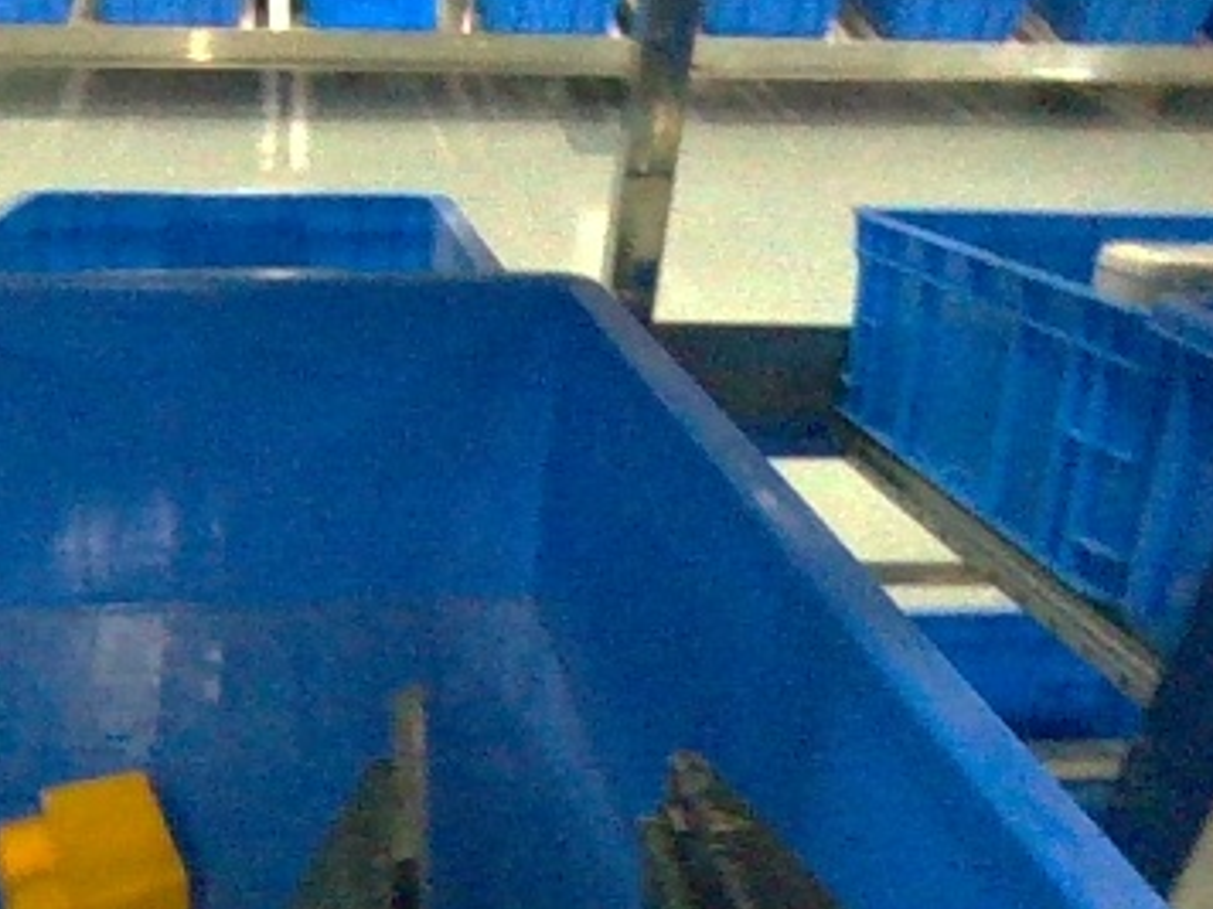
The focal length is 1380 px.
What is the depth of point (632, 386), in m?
0.528
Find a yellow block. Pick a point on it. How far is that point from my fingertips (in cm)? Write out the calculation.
Where the fingertips would meet: at (529, 816), depth ≈ 10.0 cm
Yellow block: at (93, 873), depth ≈ 45.9 cm
Ahead = object depth - fingertip depth = 45.9 - 10.0 = 35.9 cm
Right of the fingertips ≈ -11.4 cm
Down from the fingertips ≈ 10.1 cm
Total distance = √(ahead² + right² + down²) = √(35.9² + (-11.4)² + 10.1²) = 39.0 cm
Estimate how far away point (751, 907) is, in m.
0.080
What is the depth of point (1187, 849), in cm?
36.2
